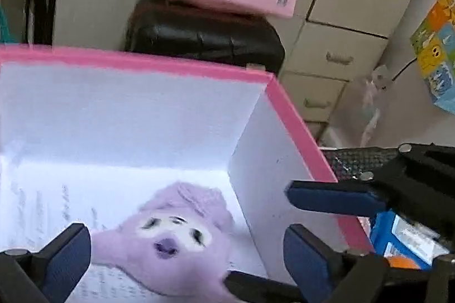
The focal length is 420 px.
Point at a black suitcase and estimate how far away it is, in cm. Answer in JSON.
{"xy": [163, 27], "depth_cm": 86.5}
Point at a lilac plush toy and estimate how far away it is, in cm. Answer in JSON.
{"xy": [172, 246], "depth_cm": 25.6}
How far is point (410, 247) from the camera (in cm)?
33.4
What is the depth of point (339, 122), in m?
1.379
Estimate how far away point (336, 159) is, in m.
0.434
